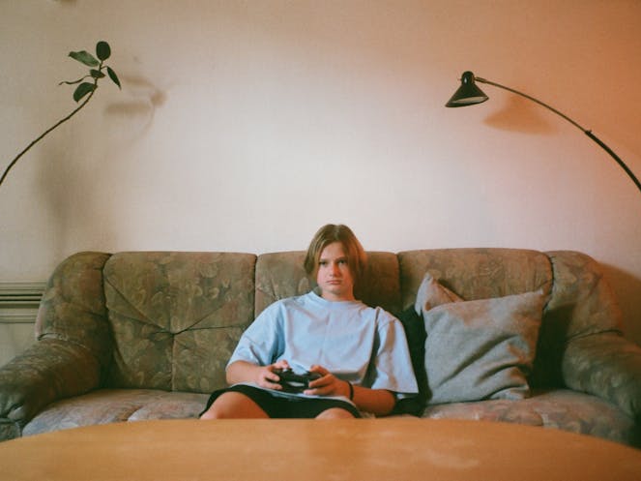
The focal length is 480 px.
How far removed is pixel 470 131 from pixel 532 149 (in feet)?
1.00

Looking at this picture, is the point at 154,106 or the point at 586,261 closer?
the point at 586,261

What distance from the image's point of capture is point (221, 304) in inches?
78.7

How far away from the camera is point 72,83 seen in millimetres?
2222

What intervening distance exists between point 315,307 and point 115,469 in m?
1.10

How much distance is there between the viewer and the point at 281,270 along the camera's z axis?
2.03m

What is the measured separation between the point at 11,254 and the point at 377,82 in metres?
1.98

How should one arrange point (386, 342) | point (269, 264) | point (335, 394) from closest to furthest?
point (335, 394) < point (386, 342) < point (269, 264)

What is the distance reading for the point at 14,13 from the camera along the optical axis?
2367 mm

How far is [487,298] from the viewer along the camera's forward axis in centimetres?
194

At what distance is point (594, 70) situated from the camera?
2315 mm

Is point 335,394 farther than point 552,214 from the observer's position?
No

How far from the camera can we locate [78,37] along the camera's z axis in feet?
7.78

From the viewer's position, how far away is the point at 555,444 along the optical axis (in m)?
0.87

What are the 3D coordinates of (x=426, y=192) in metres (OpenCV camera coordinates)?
(0.51, -0.23, 2.33)

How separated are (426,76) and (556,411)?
61.7 inches

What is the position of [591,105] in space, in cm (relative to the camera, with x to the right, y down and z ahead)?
(129, -65, 232)

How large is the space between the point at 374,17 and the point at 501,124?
794 mm

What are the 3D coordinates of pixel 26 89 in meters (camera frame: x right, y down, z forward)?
(-1.45, -0.74, 2.38)

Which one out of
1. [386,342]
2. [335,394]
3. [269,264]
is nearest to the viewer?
[335,394]

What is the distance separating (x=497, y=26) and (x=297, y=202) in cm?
127

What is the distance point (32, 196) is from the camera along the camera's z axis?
7.81ft
